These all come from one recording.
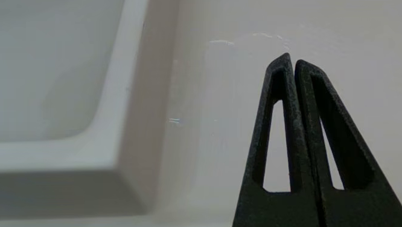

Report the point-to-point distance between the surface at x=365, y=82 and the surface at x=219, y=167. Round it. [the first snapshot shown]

0.12 metres

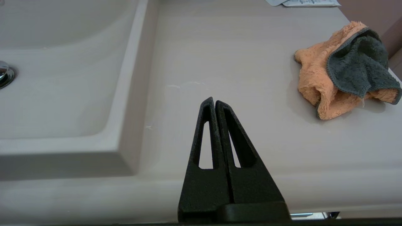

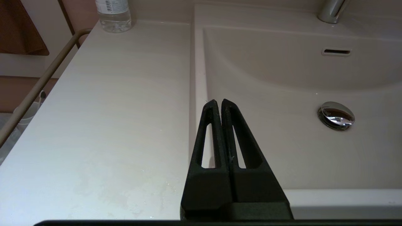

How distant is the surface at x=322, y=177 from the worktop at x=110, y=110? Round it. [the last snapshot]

0.35 metres

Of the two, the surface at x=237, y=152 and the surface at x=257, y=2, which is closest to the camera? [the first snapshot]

The surface at x=237, y=152

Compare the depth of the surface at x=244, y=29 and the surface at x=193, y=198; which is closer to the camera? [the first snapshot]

The surface at x=193, y=198

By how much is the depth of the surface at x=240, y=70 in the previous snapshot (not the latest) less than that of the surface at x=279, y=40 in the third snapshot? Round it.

0.11 metres

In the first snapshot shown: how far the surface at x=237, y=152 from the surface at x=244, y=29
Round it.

0.10 metres

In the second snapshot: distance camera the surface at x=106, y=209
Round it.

0.20 metres

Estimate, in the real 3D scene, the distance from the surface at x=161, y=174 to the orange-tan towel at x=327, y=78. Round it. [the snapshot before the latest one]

0.23 metres

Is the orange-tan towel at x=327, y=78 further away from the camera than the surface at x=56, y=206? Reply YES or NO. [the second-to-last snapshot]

YES

